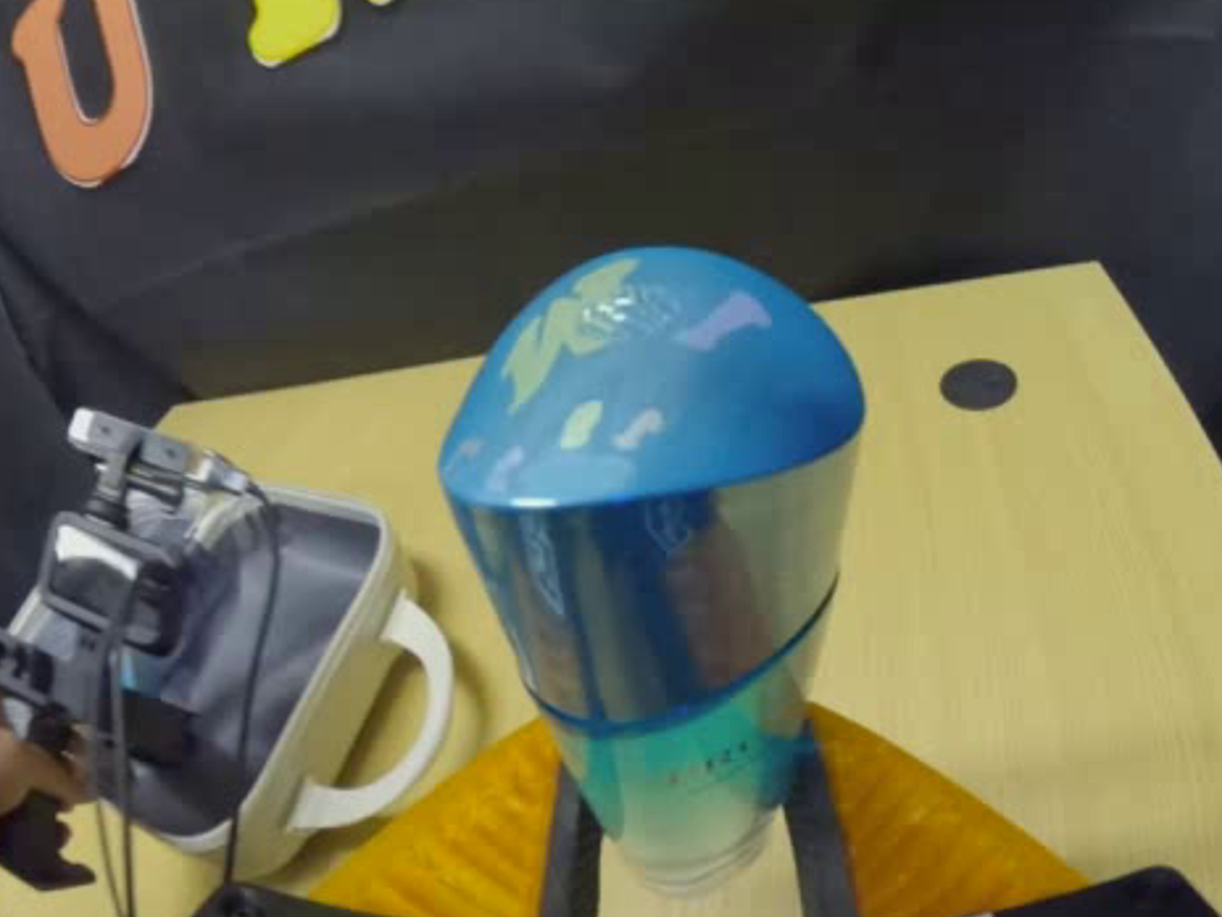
**teleop here, will the blue cap at <657, 422> fit between the pads at 6 centimeters open? Answer yes or no.**
yes

